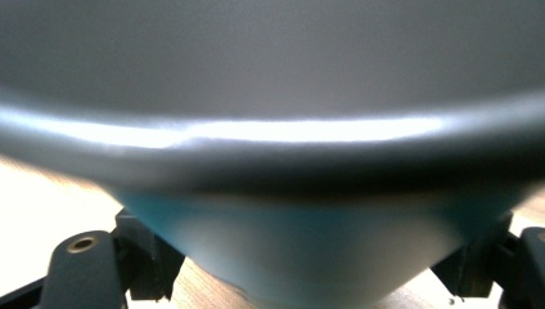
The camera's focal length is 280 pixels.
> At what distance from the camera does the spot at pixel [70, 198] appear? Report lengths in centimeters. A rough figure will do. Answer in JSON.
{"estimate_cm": 16}
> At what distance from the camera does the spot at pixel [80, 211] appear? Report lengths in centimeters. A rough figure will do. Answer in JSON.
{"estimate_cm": 15}
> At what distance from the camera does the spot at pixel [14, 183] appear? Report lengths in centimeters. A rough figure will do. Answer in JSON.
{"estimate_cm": 17}
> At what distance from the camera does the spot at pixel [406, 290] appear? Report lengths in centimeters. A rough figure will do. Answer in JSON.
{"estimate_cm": 11}
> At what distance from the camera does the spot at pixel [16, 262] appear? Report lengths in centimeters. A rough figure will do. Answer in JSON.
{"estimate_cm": 14}
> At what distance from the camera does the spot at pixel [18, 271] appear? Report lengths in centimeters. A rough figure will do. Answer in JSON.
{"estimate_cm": 13}
